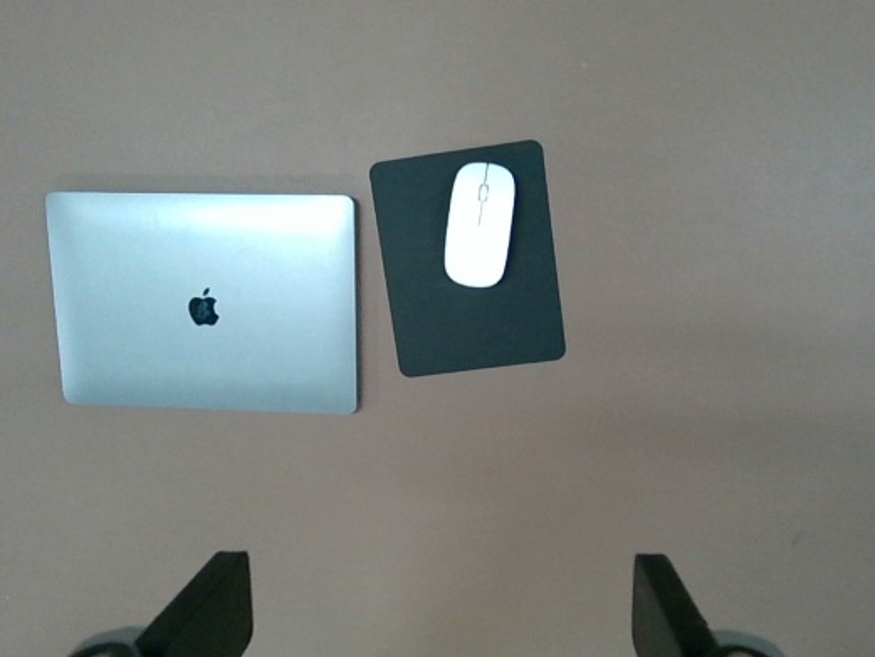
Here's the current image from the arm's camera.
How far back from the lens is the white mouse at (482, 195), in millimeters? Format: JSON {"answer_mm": 592}
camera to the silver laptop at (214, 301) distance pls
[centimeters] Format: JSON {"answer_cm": 63.4}
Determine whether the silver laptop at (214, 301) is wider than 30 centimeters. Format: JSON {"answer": false}
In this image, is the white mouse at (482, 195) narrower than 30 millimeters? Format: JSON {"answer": false}
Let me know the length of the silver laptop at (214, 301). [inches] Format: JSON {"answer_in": 12.0}
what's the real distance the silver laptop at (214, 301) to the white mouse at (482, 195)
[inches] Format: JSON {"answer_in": 11.1}
